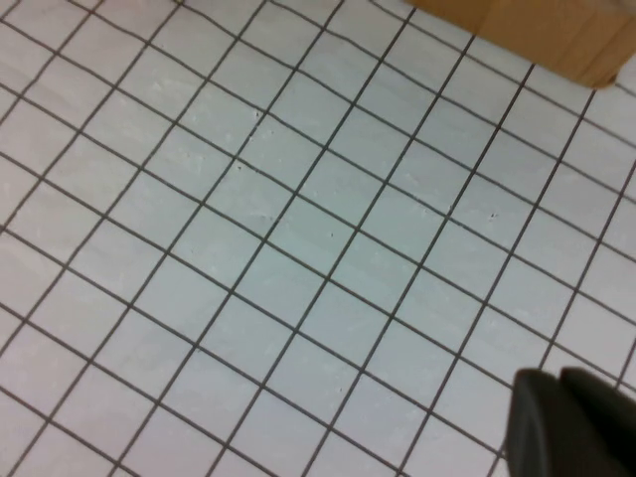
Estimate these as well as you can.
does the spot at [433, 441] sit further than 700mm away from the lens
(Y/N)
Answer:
N
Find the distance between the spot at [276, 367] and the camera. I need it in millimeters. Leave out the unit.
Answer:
372
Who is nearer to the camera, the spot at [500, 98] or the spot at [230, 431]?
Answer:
spot at [230, 431]
